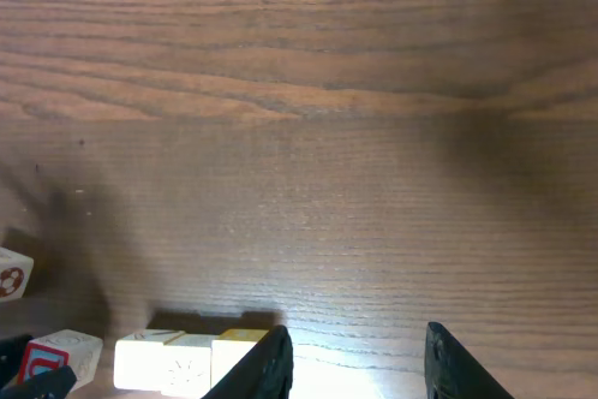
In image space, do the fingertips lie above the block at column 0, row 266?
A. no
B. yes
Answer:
A
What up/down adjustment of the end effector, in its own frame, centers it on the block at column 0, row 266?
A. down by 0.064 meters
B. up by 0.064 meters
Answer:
A
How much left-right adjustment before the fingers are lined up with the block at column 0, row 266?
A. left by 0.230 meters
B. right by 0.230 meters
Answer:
A
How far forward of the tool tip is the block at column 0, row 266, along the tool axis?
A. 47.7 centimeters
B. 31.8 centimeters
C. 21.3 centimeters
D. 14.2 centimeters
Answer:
D
